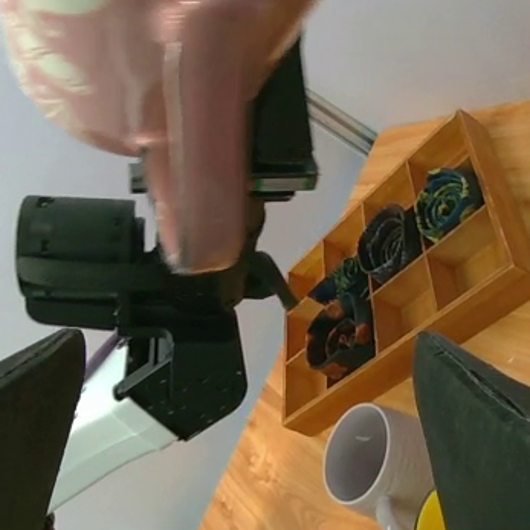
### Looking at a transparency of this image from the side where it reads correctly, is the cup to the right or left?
right

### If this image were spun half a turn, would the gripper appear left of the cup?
no

